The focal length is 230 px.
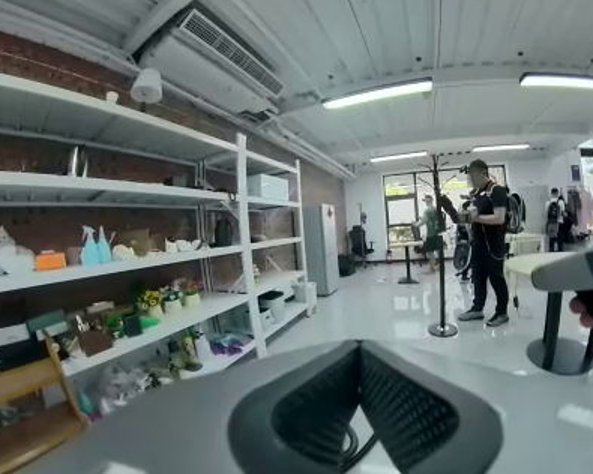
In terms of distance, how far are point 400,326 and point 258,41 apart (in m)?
3.06

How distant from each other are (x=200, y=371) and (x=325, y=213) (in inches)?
105.50

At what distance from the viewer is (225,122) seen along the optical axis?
259.0 cm

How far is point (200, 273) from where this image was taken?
86.81 inches

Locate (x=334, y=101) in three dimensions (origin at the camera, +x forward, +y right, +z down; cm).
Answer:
(214.3, 32.6, -140.6)

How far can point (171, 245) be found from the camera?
146.7cm

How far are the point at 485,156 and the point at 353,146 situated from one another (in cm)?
343.6

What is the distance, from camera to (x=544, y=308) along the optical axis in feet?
4.89

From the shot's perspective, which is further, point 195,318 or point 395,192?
point 395,192

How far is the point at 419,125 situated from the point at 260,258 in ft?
11.26

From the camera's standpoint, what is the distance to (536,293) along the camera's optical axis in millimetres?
1868

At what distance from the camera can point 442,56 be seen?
165.8cm

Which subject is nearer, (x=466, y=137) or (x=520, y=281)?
(x=520, y=281)

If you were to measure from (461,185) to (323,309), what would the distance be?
15.472 feet

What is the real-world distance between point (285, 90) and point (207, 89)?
100.4 cm

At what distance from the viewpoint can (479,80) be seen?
1611mm

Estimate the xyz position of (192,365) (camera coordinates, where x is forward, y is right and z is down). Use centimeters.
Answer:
(151.1, -77.3, 88.9)

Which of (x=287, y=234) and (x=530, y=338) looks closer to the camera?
(x=530, y=338)

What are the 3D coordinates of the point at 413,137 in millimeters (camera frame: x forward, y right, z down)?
(3653, 2087, -1907)

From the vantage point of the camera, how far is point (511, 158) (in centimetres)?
385.4

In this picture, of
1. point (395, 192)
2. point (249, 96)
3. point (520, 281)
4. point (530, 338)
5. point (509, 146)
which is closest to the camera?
point (530, 338)

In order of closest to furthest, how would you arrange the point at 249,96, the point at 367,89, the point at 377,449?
the point at 377,449 → the point at 367,89 → the point at 249,96

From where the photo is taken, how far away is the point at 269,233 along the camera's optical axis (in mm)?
3236
